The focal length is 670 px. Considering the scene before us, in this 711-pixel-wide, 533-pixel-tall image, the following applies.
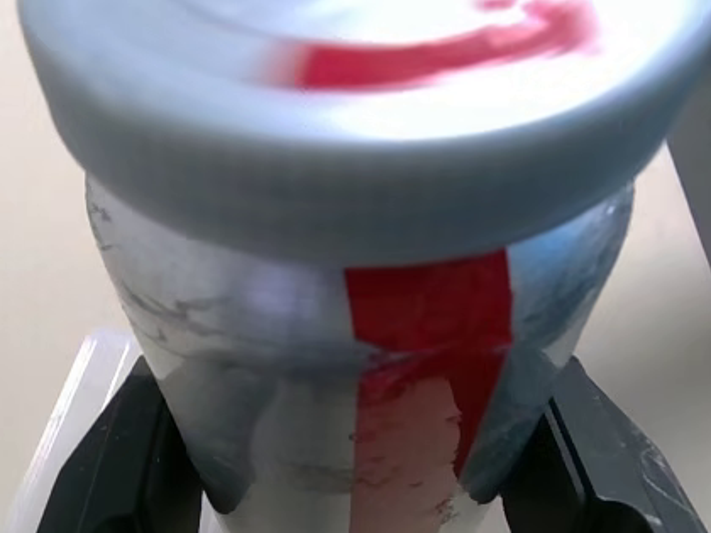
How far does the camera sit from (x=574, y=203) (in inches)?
2.13

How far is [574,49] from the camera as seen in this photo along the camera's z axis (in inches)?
2.04

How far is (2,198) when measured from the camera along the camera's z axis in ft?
1.05

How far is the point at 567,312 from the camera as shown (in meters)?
0.07

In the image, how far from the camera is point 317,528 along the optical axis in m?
0.08

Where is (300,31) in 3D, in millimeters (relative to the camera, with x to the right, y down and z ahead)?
(-4, -18, 52)

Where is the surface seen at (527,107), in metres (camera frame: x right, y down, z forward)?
(0.012, -0.011, 0.049)

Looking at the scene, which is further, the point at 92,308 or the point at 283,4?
the point at 92,308

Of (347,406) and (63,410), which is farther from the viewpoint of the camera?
(63,410)

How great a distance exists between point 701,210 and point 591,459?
146.9 cm

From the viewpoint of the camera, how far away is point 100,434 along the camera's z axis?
8.8 centimetres

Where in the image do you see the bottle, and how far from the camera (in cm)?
(314, 406), 6.4 cm

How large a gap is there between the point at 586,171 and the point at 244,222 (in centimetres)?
2.6

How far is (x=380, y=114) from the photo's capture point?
1.89 inches

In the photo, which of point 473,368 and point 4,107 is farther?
point 4,107

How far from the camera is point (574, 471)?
8.2cm

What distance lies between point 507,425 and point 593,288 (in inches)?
0.75
